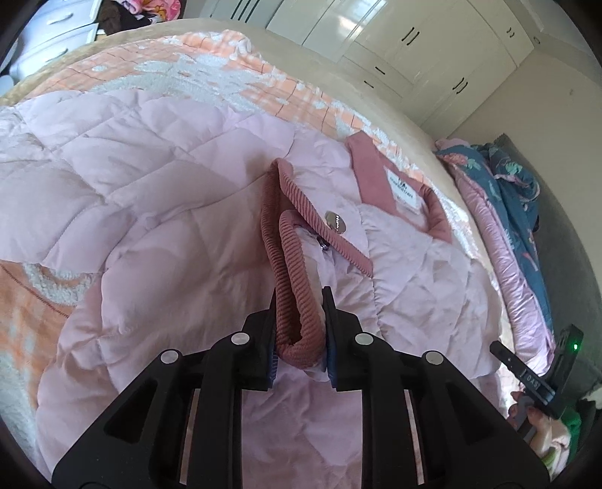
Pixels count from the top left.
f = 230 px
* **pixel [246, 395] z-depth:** 0.093 meters
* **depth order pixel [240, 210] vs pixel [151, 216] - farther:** pixel [240, 210]
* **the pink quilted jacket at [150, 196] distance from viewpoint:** 0.109 meters
